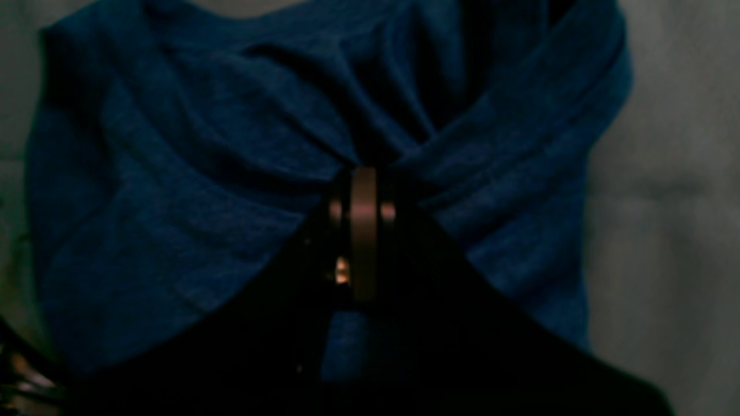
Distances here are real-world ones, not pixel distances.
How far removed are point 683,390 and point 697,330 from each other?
2.1cm

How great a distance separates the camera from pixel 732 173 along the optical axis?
0.315 feet

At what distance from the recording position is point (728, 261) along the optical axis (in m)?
0.098

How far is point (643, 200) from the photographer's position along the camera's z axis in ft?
0.339

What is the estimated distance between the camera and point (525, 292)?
98mm

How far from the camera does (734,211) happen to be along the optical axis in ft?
0.316

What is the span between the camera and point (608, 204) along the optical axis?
0.105m

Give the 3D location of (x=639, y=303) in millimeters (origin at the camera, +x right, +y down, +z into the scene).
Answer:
(90, 32, 105)

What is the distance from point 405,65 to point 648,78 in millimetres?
78

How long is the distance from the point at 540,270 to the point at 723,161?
66 mm

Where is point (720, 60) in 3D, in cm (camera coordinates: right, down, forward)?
(10.8, -4.6, 9.5)

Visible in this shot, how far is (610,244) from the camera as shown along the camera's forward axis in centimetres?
10.6

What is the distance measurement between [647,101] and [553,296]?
0.229 feet

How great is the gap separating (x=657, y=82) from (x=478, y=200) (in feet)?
0.227

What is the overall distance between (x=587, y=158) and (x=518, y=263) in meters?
0.039

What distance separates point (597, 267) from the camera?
0.349 feet

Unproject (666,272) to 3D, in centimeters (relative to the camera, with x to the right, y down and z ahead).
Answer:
(9.7, 2.1, 10.3)

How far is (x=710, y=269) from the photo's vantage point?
99mm
